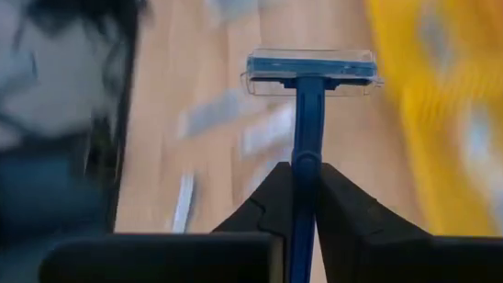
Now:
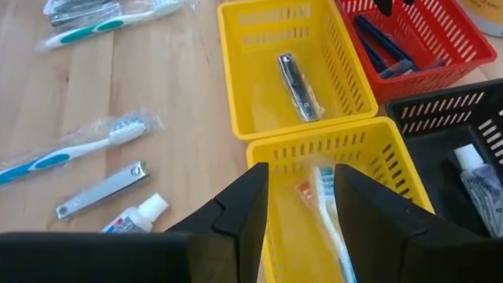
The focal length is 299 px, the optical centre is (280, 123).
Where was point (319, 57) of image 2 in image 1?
[459, 10]
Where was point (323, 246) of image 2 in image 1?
[464, 186]
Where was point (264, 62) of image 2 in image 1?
[400, 18]
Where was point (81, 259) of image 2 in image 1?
on the gripper
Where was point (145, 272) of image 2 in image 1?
on the gripper
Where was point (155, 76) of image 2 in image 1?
[299, 36]
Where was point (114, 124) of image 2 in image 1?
hidden
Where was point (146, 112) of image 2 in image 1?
hidden
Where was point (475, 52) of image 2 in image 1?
out of view
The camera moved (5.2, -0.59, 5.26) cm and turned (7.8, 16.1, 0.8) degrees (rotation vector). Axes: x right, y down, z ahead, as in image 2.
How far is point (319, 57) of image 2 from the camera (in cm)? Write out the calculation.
Same point in image 1: (459, 10)
Lens distortion: small
Without the rotation = (459, 10) rotated by (-7.8, -16.1, -0.8) degrees = (354, 63)
Parallax in x = 354 - 319 = 35 px
Pixels from centre = 354 - 280 = 74 px
Depth = (focal length * move right - pixels from centre * move ahead) / parallax = (299 * 5.2 - 74 * 5.26) / 35 = (1554.8 - 389.24) / 35 = 1165.56 / 35 = 33.3 cm
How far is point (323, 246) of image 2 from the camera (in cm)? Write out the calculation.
Same point in image 1: (464, 186)
Lens distortion: small
Without the rotation = (464, 186) rotated by (-7.8, -16.1, -0.8) degrees = (368, 218)
Parallax in x = 368 - 323 = 45 px
Pixels from centre = 368 - 280 = 88 px
Depth = (focal length * move right - pixels from centre * move ahead) / parallax = (299 * 5.2 - 88 * 5.26) / 45 = (1554.8 - 462.88) / 45 = 1091.92 / 45 = 24.3 cm
